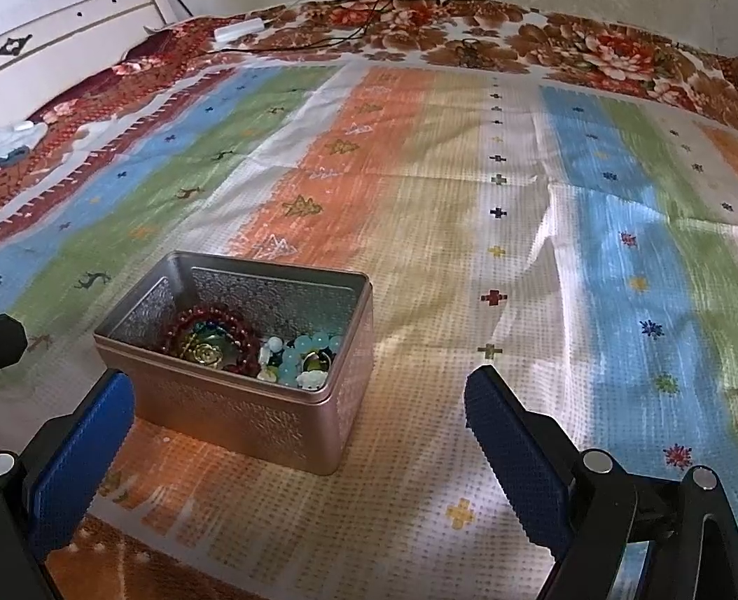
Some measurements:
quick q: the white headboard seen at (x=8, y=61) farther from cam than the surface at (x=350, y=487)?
yes
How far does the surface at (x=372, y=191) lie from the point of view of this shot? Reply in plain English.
About 44.3 cm from the camera.
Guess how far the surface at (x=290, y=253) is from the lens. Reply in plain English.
It's 37.4 cm away.
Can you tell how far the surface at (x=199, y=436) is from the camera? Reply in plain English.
Its depth is about 23.4 cm.
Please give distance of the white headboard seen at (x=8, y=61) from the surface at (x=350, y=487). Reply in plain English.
My estimate is 118.5 cm.
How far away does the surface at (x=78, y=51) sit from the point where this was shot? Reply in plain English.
The depth is 83.6 cm.
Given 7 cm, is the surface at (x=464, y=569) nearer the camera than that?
no
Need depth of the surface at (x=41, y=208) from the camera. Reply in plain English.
Close to 44.6 cm.
